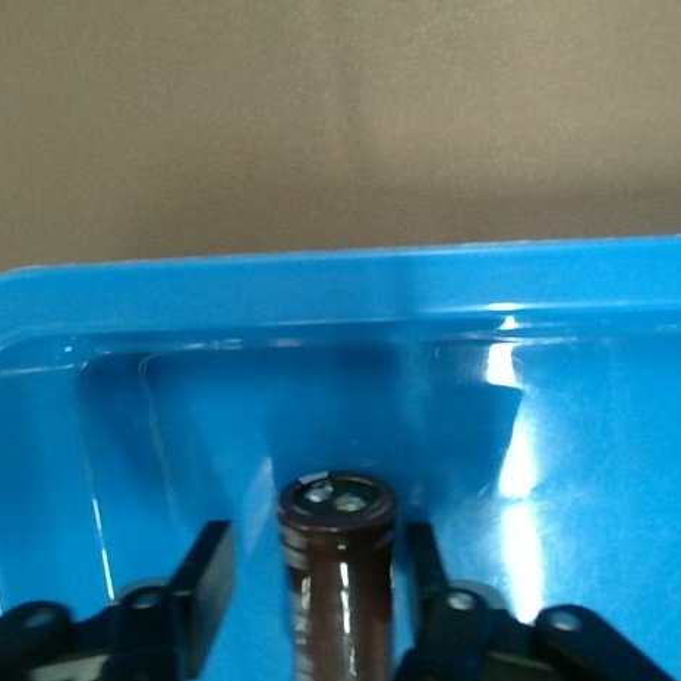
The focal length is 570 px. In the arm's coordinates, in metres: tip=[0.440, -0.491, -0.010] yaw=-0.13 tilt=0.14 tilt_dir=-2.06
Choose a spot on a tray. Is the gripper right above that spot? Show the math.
Tray: at (13, 440)
Spot straight below the gripper: (317, 572)
Error right in the picture ≈ -0.068 m
Error up in the picture ≈ 0.050 m
Picture right, in the arm's axes = (cos(yaw), sin(yaw)) = (cos(-0.13), sin(-0.13)) = (0.992, -0.130)
Picture up, in the arm's axes = (-sin(yaw), cos(yaw)) = (0.130, 0.992)
Move = error right × picture right + error up × picture up = -0.068 × (0.992, -0.130) + 0.050 × (0.130, 0.992) = (-0.061, 0.058) m
New position = tip + move = (0.440, -0.491) + (-0.061, 0.058) = (0.379, -0.433) m
Distance to move = √((-0.061)² + 0.058²) = 0.084 m
Lined up (within 0.02 m)? 0.084 ≥ 0.02, so no
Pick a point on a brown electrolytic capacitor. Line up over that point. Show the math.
Brown electrolytic capacitor: at (336, 571)
Spot straight below the gripper: (317, 572)
Error right in the picture ≈ 0.008 m
Error up in the picture ≈ 0.021 m
Picture right, in the arm's axes = (cos(yaw), sin(yaw)) = (cos(-0.13), sin(-0.13)) = (0.992, -0.130)
Picture up, in the arm's axes = (-sin(yaw), cos(yaw)) = (0.130, 0.992)
Move = error right × picture right + error up × picture up = 0.008 × (0.992, -0.130) + 0.021 × (0.130, 0.992) = (0.011, 0.020) m
New position = tip + move = (0.440, -0.491) + (0.011, 0.020) = (0.451, -0.471) m
Distance to move = √(0.011² + 0.020²) = 0.023 m
Lined up before moving (within 0.02 m)? 0.023 ≥ 0.02, so no
